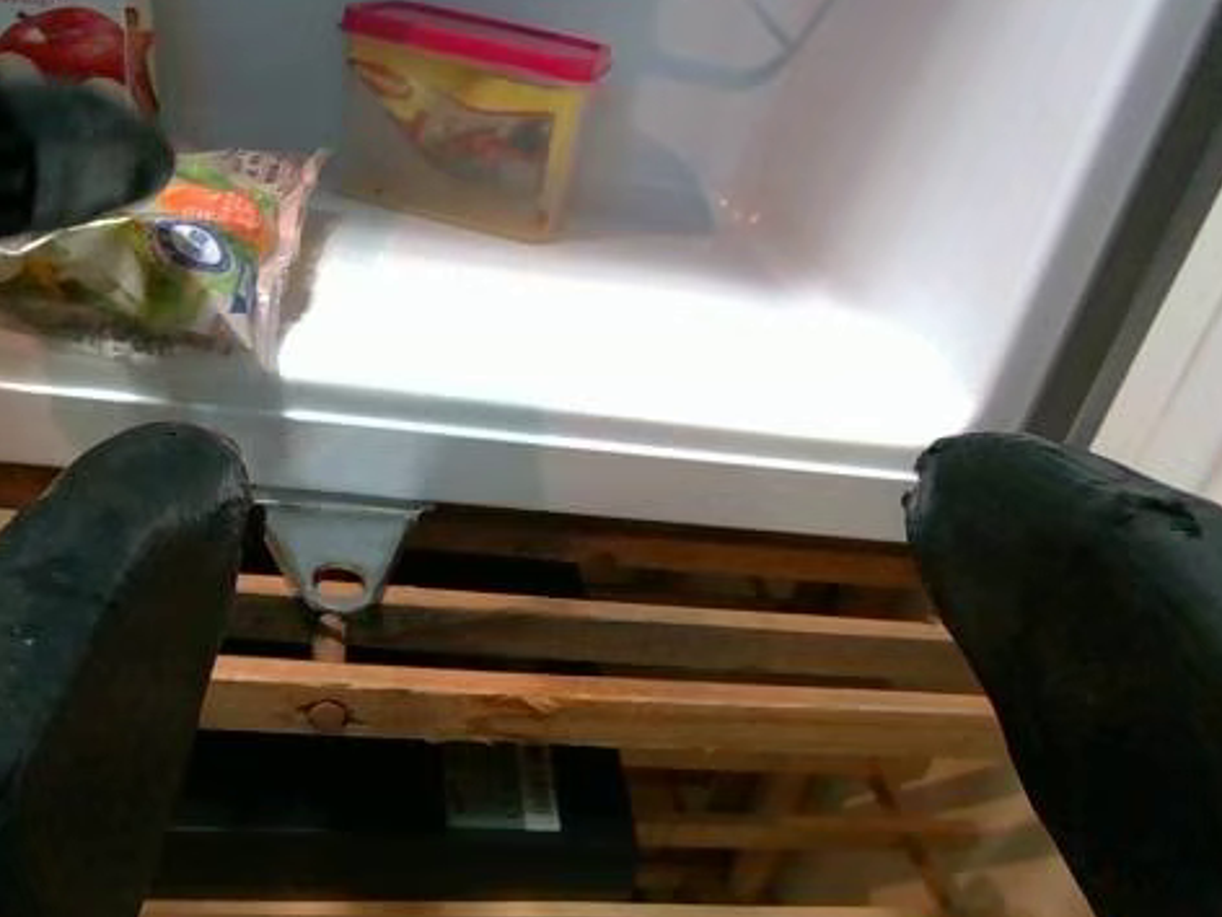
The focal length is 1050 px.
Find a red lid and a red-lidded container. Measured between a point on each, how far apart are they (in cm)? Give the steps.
Red lid: at (469, 37), depth ≈ 37.1 cm
Red-lidded container: at (464, 102), depth ≈ 38.0 cm
Difference across the image ≈ 2.1 cm
Depth difference = 38.0 − 37.1 = 0.9 cm
Total distance = √(difference across the image² + depth difference²) = √(2.1² + 0.9²) = 2.3 cm
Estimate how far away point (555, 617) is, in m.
0.256
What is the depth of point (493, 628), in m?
0.256
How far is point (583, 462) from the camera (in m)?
0.284
